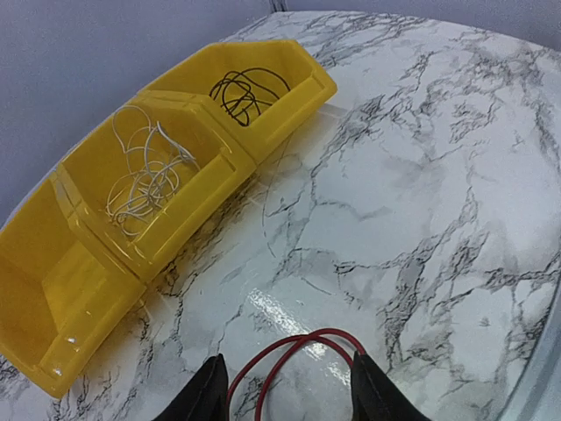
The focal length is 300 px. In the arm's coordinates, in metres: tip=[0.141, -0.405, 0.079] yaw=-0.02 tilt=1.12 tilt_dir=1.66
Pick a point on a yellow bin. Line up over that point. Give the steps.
Yellow bin: at (67, 291)
Going straight down, the gripper lands at: (317, 387)
Error right in the image: about -0.244 m
Error up in the image: about 0.073 m
Image right, in the arm's axes = (cos(yaw), sin(yaw)) = (cos(-0.02), sin(-0.02)) = (1.000, -0.020)
Image up, in the arm's axes = (-sin(yaw), cos(yaw)) = (0.020, 1.000)
Move = error right * image right + error up * image up = -0.244 * (1.000, -0.020) + 0.073 * (0.020, 1.000) = (-0.243, 0.078) m
New position = tip + move = (0.141, -0.405) + (-0.243, 0.078) = (-0.102, -0.327) m
Distance to move = sqrt((-0.243)^2 + 0.078^2) = 0.255 m
Already lined up (within 0.02 m)? 0.255 >= 0.02, so no
